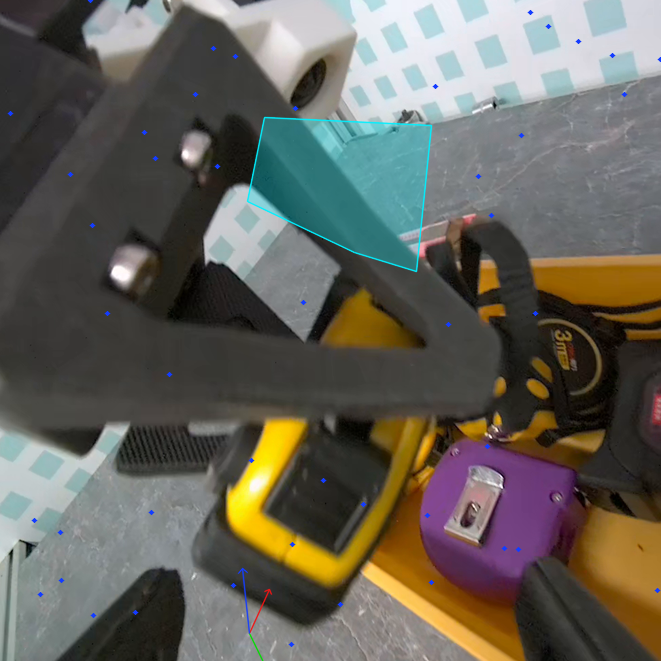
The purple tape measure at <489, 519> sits 21 cm from the camera.
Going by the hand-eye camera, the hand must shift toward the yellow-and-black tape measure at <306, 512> up.
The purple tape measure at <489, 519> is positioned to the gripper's right.
